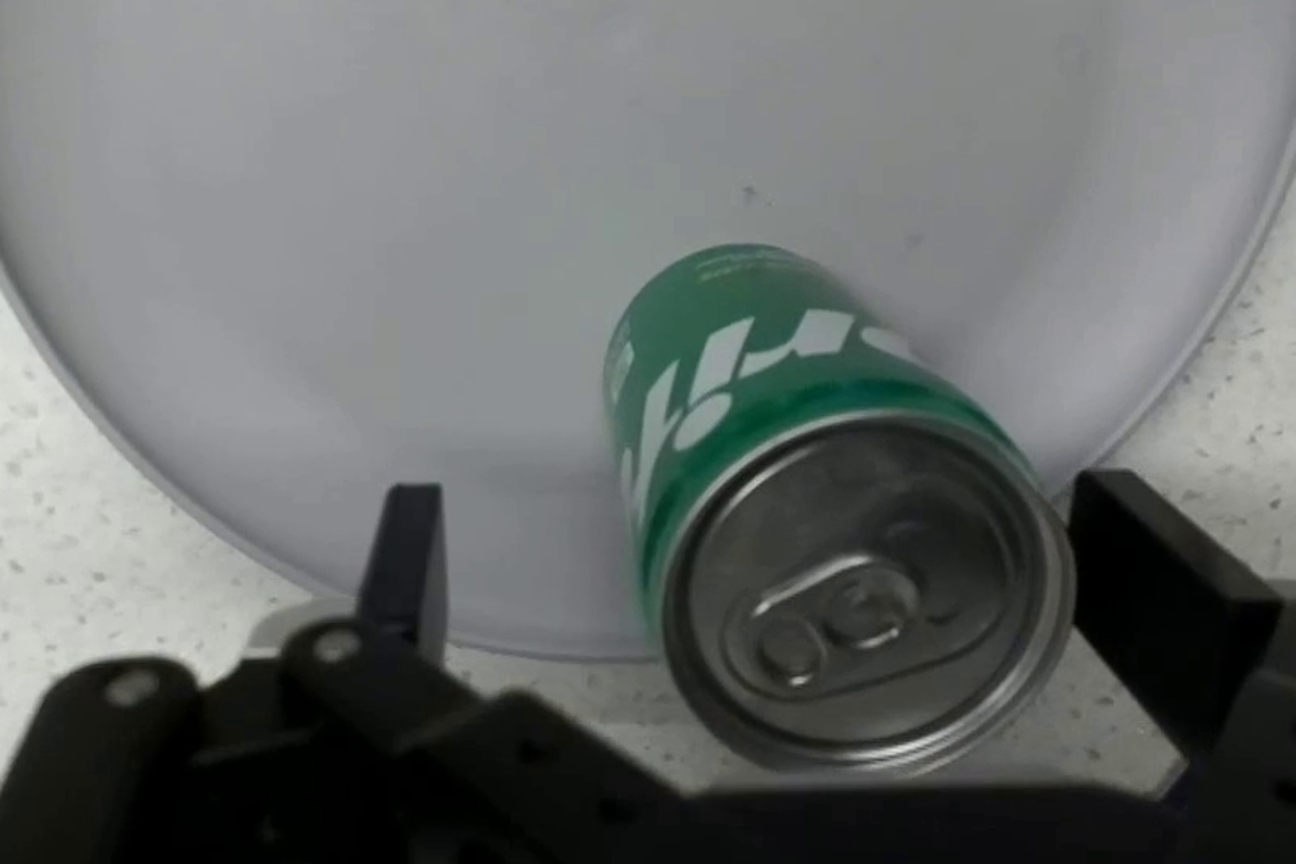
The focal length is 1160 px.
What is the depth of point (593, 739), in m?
0.094
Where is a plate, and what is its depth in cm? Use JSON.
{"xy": [375, 83], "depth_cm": 23.5}
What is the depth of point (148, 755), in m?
0.099
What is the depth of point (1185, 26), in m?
0.230
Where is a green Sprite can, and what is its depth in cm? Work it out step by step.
Pixel: (848, 531)
Edges: (667, 662), (947, 381)
Size in the image = sqrt((947 - 667)^2 + (662 - 381)^2) = 397 px
Real size ≈ 5.4 cm
Depth = focal length * real size / size in the image = 1160 * 5.4 / 397 = 15.8 cm
